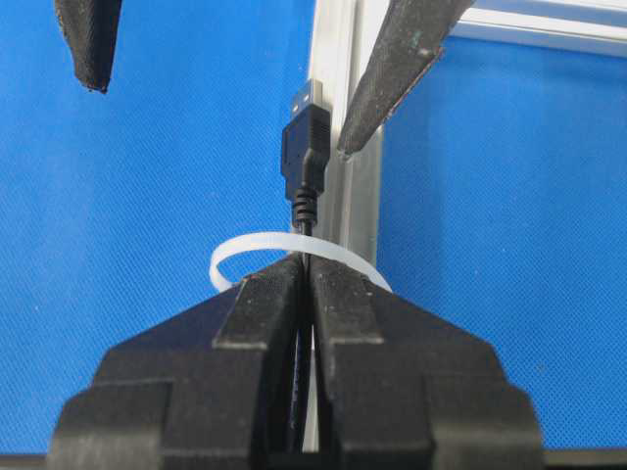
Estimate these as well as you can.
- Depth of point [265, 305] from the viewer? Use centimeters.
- 11.3 cm.
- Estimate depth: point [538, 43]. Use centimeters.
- 27.5 cm.
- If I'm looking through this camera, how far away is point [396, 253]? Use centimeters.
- 24.2 cm.
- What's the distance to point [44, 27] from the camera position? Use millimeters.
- 274 mm.
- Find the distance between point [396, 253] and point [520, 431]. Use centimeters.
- 16.7 cm.
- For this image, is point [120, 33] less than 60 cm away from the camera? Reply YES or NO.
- YES.
